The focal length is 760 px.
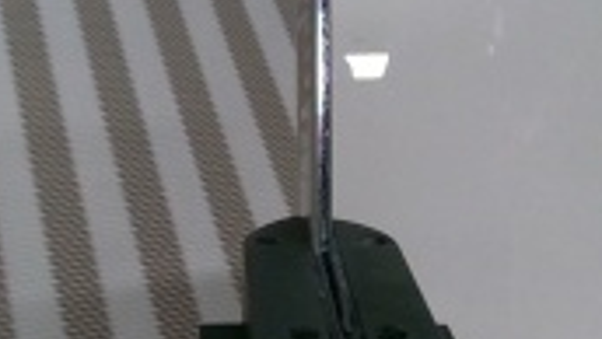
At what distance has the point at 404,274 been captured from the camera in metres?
0.091

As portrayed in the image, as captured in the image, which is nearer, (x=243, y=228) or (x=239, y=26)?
(x=243, y=228)

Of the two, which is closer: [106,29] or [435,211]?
[435,211]

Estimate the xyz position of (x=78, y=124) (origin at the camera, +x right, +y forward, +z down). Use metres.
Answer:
(-0.064, 0.215, -0.013)

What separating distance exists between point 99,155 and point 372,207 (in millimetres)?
108

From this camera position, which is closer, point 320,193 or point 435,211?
point 320,193

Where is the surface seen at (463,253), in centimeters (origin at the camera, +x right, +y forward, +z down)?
(2.9, 13.6, 1.5)

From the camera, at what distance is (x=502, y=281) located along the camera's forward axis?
140 mm

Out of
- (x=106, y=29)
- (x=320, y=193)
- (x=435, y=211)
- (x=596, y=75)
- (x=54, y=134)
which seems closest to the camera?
(x=320, y=193)

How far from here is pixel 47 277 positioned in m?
0.185

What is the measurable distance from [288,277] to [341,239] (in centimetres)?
1.2

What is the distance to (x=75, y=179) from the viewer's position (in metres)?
0.204

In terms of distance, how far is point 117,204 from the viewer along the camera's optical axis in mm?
203

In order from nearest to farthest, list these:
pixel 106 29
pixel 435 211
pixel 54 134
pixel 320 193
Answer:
pixel 320 193 < pixel 435 211 < pixel 54 134 < pixel 106 29

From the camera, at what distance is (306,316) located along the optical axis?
0.268ft

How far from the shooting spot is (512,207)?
0.142 m

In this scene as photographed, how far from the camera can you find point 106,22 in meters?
0.240

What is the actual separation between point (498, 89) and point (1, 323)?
0.403ft

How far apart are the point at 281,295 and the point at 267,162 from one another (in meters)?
0.143

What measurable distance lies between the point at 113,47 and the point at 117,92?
18mm

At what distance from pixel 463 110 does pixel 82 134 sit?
0.117 meters

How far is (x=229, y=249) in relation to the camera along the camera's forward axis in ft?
0.675

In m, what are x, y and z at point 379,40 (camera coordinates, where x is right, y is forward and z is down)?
(0.013, 0.133, -0.022)
